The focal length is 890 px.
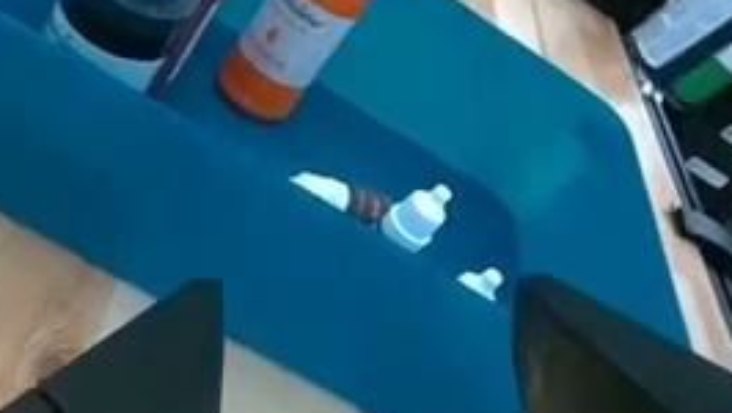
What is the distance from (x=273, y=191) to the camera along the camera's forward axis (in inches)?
9.37

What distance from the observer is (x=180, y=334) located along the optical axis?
0.286ft

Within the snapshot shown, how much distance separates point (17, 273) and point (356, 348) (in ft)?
0.337

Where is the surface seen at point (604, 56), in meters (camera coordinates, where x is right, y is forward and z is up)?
(0.184, 0.706, 0.117)

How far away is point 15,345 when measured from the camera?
23.4 cm

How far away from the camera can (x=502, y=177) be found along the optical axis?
0.443 metres

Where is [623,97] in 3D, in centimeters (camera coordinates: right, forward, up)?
(18.7, 66.6, 8.0)

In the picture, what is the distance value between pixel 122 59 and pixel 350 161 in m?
0.168

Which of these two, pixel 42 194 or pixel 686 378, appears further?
pixel 42 194

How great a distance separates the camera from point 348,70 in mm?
415

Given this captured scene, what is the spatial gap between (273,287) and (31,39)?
9.8 centimetres

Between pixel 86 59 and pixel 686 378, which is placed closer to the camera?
pixel 686 378

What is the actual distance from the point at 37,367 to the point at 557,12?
1.845 ft

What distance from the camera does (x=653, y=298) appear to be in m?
0.329

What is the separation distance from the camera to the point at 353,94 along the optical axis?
1.385 feet

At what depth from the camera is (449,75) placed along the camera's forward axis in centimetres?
41.4

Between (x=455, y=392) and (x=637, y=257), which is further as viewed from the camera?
(x=637, y=257)

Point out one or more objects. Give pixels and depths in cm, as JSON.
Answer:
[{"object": "food coloring bottles", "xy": [304, 9], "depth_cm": 33.1}, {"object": "blue bin", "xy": [232, 257], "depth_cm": 25.6}]
